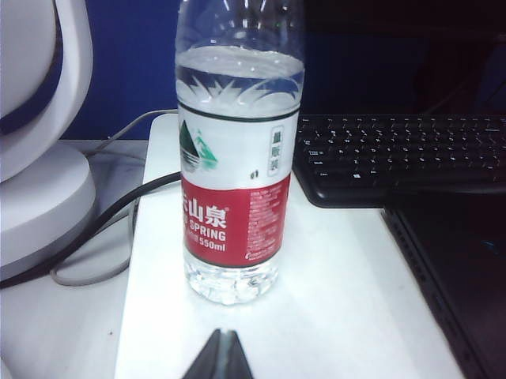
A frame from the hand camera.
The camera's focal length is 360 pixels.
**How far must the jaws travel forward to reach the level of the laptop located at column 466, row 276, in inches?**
4.1

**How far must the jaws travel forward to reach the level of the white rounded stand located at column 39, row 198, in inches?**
6.4

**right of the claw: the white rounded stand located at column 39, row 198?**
no

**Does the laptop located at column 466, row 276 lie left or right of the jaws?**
right

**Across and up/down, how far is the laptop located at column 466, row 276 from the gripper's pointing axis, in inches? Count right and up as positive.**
5.3, -2.9

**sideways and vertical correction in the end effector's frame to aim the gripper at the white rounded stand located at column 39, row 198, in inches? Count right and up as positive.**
-6.0, -2.1

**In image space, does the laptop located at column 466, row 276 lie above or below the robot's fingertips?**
above

